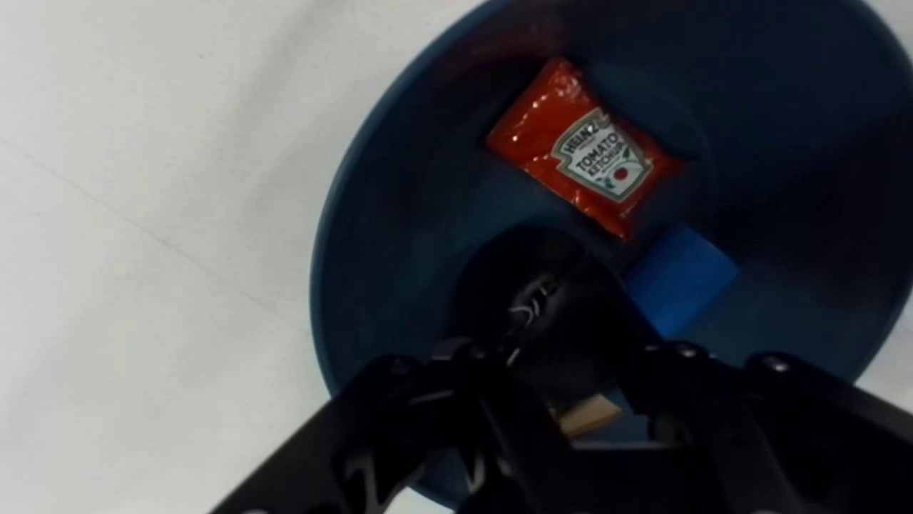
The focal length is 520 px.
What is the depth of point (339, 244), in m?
0.129
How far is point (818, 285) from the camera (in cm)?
17.7
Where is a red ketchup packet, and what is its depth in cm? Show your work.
Pixel: (577, 154)
Edges: (553, 192), (608, 114)
Size in the image = sqrt((608 - 553)^2 + (192 - 114)^2) = 95 px
True size ≈ 3.1 cm
Distance = focal length * true size / size in the image = 520 * 3.1 / 95 = 17.0 cm
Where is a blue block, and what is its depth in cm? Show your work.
Pixel: (677, 279)
Edges: (647, 251), (706, 306)
Size in the image = sqrt((706 - 647)^2 + (306 - 251)^2) = 81 px
True size ≈ 2.9 cm
Distance = focal length * true size / size in the image = 520 * 2.9 / 81 = 18.6 cm
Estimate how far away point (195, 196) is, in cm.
18.1
